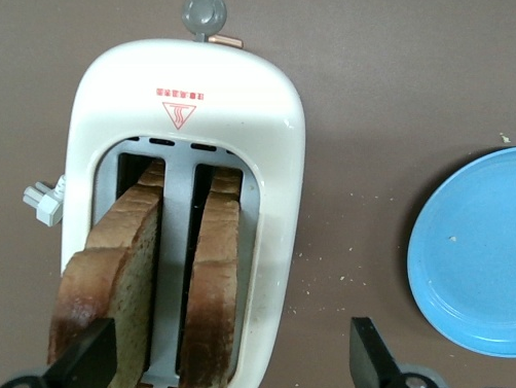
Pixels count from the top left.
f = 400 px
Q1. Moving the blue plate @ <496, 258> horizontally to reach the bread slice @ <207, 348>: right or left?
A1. Left.

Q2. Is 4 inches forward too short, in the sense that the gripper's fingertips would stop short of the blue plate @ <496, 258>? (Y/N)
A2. Y.

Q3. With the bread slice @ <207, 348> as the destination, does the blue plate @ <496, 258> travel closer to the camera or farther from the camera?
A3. Closer.

